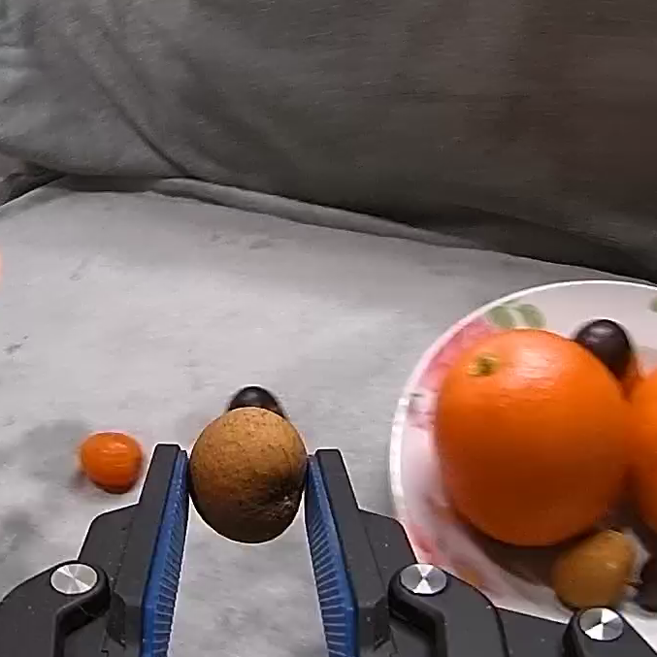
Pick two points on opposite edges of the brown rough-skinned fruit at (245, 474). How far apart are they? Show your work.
Actual size ≈ 2.8 cm
Edge pixels: (236, 540), (255, 407)
Size in pixels = √((255 − 236)² + (540 − 407)²) = 134 px
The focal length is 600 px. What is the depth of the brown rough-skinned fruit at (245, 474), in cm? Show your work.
Distance = focal length × actual size / size in pixels = 600 × 2.8 / 134 = 12.5 cm
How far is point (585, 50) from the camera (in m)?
0.223
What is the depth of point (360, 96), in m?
0.306
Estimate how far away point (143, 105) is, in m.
0.419
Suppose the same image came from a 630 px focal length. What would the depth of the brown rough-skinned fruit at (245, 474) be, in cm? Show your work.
Distance = focal length × actual size / size in pixels = 630 × 2.8 / 134 = 13.2 cm
